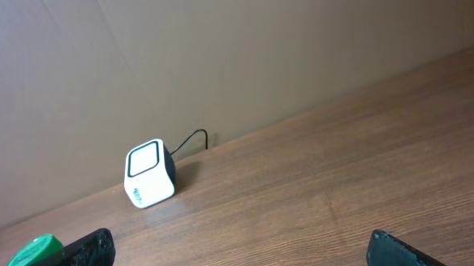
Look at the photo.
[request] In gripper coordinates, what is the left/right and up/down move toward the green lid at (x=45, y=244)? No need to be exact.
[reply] 28 centimetres left, 21 centimetres down
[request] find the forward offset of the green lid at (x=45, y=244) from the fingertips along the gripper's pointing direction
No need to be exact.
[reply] 21 centimetres
